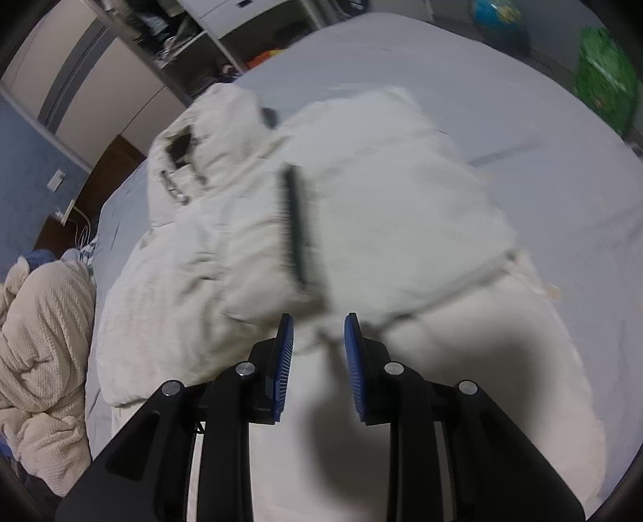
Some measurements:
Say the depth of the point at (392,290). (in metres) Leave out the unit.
0.140

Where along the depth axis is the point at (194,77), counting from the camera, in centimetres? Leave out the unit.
119.6

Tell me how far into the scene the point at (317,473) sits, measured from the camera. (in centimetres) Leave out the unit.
11.9

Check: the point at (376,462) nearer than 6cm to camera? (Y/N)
N

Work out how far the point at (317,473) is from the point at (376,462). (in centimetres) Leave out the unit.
4.0

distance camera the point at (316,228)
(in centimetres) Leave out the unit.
16.5

